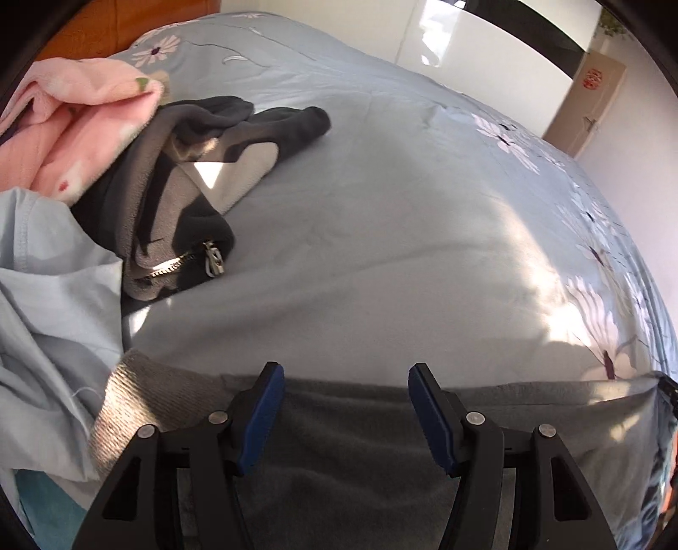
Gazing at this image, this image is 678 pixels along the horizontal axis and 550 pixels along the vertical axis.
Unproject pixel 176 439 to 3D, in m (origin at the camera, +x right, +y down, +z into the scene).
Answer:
(-0.053, 0.045, 0.062)

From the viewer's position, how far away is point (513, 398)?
13.9 centimetres

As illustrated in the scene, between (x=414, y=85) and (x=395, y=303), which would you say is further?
(x=414, y=85)

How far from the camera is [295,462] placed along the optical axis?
10.4cm

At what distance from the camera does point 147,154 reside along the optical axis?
0.357 ft

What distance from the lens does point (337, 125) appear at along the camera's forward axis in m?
0.293

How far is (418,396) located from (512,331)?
0.121 metres

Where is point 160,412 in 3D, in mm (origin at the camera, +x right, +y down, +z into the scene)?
(-88, 55, 94)

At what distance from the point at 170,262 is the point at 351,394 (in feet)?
0.448

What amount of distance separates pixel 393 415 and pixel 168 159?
0.223 meters

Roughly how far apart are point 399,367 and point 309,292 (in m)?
0.068

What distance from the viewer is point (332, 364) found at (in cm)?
13.5

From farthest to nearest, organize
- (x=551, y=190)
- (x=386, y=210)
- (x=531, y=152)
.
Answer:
(x=531, y=152) → (x=551, y=190) → (x=386, y=210)

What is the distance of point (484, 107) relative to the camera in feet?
2.458

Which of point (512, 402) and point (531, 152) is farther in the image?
point (531, 152)

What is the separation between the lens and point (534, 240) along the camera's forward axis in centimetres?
24.8

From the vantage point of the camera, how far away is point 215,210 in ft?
0.505

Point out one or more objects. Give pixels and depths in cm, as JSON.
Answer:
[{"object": "grey garment", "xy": [365, 457], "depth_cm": 11.1}, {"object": "bed", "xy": [382, 220], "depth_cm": 20.2}]
